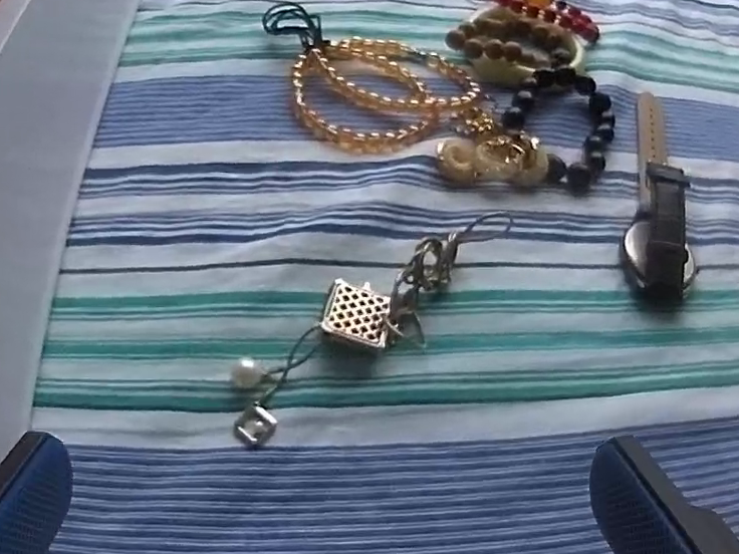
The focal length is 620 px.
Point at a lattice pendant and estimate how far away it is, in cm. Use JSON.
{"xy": [357, 312], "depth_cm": 23.3}
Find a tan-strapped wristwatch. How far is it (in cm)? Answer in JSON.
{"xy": [659, 263], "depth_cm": 24.3}
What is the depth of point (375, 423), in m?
0.217
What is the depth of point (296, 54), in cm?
33.5
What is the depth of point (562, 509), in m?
0.198
